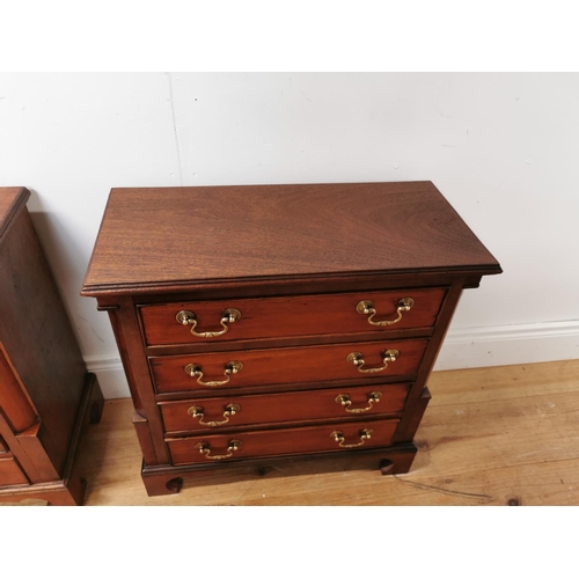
the mahogany chest of drawers at pixel <280, 321> distance from lens: 112.9 cm
distance from camera to the wooden chest top at pixel <277, 234>: 113.4 cm
measured depth of the brass hardware at pixel <224, 322>: 109.5 cm
est. distance the wooden chest top at pixel <277, 234> to the top drawer at pixel <290, 316>: 14.9 cm
depth reading for the top drawer at pixel <290, 316>: 112.6 cm
